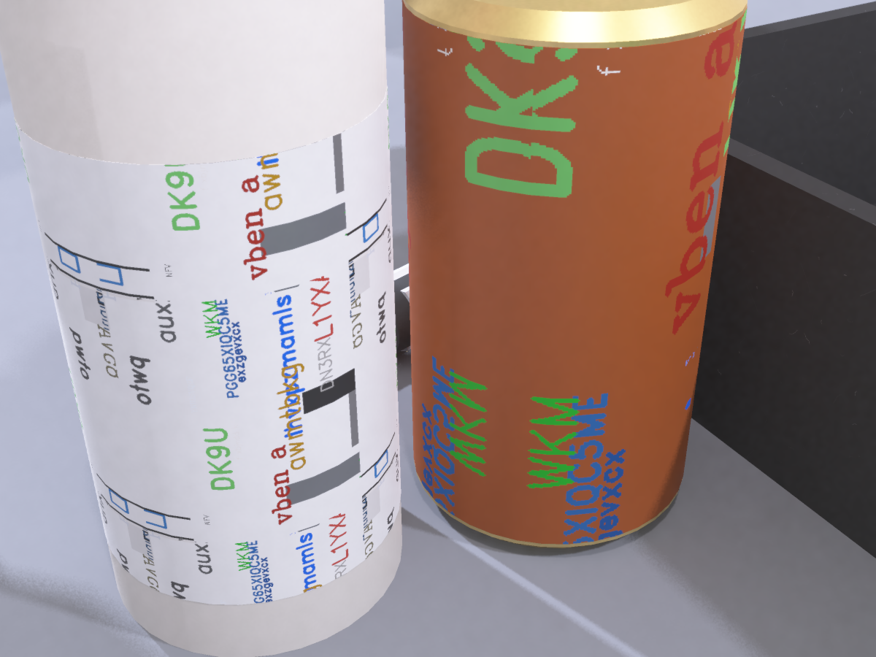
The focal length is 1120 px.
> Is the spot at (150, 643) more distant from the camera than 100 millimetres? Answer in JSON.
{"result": true}
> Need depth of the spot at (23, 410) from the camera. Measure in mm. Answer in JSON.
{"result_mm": 302}
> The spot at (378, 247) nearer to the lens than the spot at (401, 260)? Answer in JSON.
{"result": true}
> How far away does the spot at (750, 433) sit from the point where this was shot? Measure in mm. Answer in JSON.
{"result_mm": 278}
